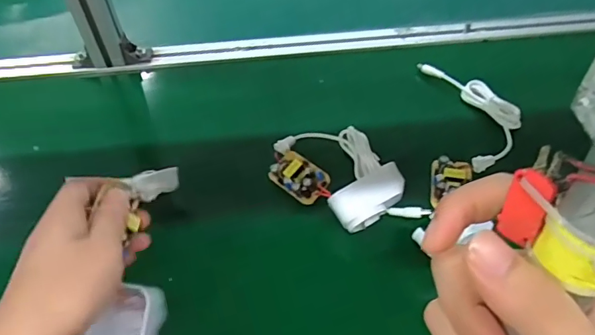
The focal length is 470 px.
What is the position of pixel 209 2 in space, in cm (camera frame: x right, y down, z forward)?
(-19.0, -35.7, 101.5)

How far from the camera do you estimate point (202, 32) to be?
3.440ft

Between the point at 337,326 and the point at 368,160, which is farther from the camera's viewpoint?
the point at 368,160

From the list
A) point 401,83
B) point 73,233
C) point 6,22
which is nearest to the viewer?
point 73,233

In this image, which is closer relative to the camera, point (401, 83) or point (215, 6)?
point (401, 83)

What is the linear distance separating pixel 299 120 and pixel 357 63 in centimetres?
12.6

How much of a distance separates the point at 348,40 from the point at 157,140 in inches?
12.88

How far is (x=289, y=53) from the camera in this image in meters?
0.68

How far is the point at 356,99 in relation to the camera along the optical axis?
70.4 centimetres

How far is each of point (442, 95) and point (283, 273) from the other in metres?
0.31

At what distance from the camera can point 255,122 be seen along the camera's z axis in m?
0.74

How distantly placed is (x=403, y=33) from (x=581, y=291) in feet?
1.78

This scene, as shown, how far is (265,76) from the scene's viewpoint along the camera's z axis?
71.8cm

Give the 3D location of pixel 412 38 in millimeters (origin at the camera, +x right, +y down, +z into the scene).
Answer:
(158, -178, 645)

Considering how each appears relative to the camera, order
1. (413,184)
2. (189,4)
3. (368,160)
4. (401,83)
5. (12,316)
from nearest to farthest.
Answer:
(12,316) → (368,160) → (413,184) → (401,83) → (189,4)

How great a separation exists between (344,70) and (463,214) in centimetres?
53.3

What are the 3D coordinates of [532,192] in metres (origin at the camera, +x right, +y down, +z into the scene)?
(0.084, 0.009, 0.168)

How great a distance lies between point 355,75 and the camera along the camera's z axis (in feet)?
2.27

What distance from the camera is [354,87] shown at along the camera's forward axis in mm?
700

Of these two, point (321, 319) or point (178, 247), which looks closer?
point (321, 319)

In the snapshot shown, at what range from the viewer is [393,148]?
673 mm

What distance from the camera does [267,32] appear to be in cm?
104.1

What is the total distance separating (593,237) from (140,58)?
1.967ft
